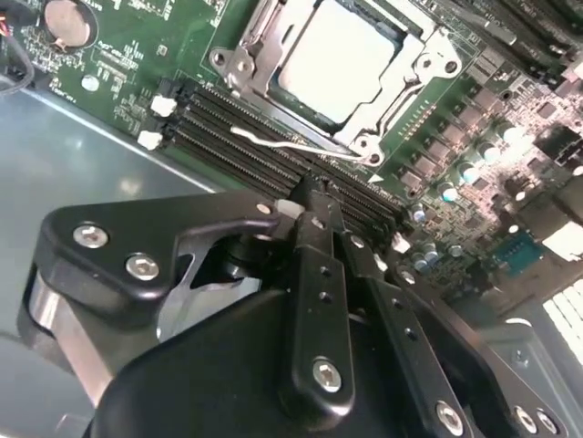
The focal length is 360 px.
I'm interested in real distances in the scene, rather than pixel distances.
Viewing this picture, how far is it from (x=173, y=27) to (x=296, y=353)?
0.162 meters

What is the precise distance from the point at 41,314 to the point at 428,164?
0.175 m

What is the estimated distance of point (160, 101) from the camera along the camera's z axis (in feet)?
0.557

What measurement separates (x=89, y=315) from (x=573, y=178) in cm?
23.2

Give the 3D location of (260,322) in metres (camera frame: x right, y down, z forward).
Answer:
(-0.006, 0.022, 0.076)

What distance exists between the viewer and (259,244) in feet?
0.356

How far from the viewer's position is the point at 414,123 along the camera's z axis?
0.184 m

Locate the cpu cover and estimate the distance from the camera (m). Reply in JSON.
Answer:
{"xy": [244, 66], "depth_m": 0.169}

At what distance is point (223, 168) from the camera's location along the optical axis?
20.4 cm

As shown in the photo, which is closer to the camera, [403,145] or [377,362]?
[377,362]

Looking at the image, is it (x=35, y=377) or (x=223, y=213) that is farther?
(x=35, y=377)

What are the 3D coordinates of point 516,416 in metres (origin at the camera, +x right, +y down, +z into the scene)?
(0.049, 0.043, 0.077)

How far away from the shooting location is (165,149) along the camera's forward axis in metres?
0.197

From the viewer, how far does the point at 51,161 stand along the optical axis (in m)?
0.203

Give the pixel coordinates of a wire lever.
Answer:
(291, 144)

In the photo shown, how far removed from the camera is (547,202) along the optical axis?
0.195m

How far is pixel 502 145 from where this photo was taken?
7.31 inches

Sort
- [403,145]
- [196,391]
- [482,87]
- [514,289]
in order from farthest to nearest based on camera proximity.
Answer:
[514,289] > [403,145] > [482,87] > [196,391]

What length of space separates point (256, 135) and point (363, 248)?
0.322 feet
